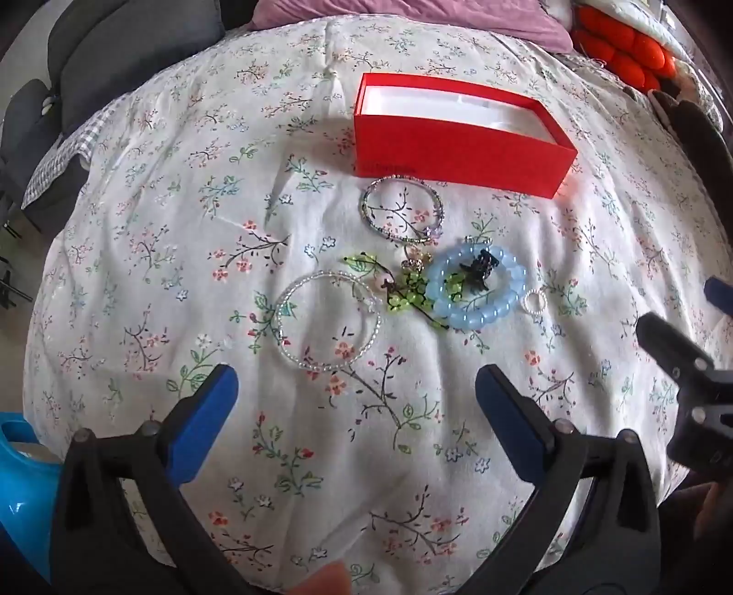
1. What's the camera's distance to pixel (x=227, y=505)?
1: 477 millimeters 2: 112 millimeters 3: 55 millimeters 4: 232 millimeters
2
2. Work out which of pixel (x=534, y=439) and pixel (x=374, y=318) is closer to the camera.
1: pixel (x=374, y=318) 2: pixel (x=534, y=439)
2
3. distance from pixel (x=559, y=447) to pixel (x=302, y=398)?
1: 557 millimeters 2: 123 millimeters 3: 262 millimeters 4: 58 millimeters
2
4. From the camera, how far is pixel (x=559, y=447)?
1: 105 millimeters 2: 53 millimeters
2
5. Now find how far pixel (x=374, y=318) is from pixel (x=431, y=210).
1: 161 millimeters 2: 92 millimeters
2
